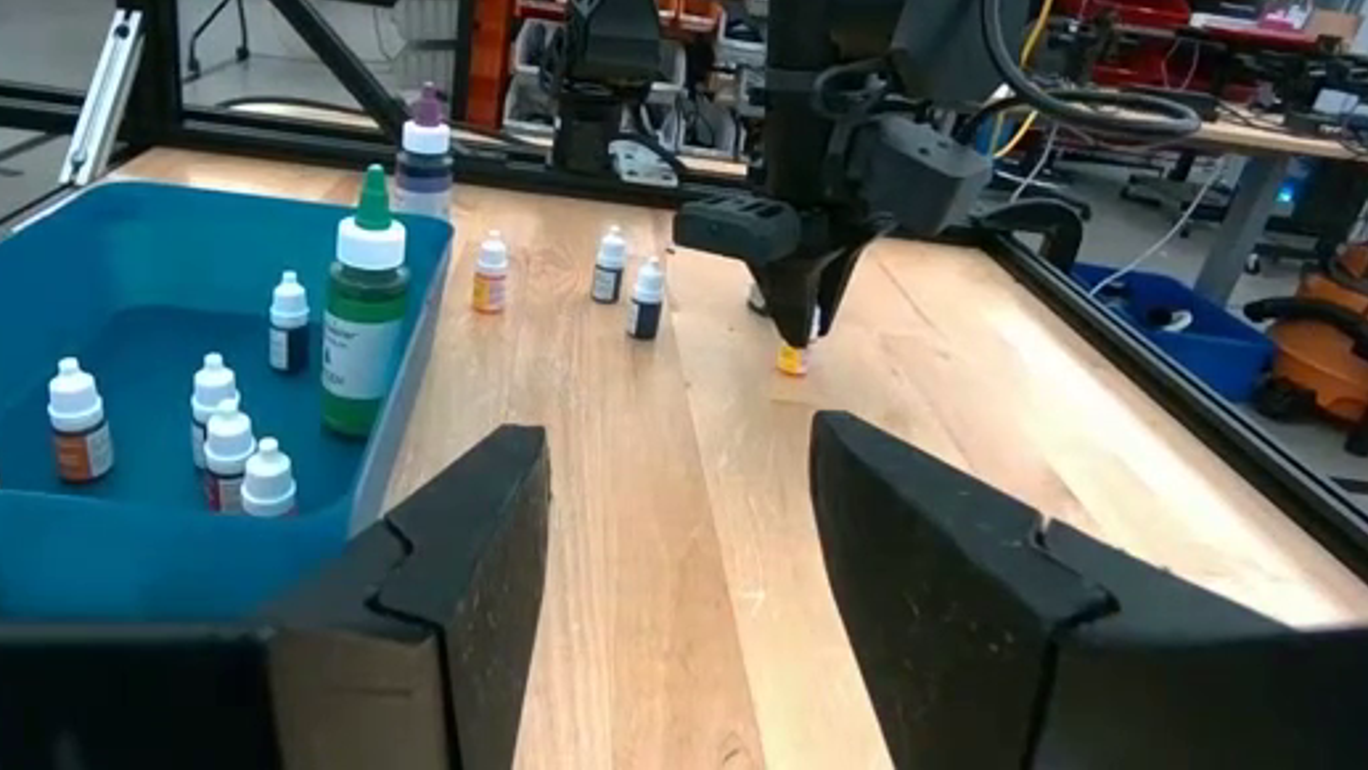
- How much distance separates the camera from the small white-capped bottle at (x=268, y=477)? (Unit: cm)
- Maybe 28 centimeters.
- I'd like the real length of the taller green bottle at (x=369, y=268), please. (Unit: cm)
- close to 11 centimeters
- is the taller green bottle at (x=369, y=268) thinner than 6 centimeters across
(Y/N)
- Y
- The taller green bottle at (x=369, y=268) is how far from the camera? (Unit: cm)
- 34 centimeters from the camera.
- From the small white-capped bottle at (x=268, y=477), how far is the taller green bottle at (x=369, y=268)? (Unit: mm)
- Around 97 millimeters, point to point.
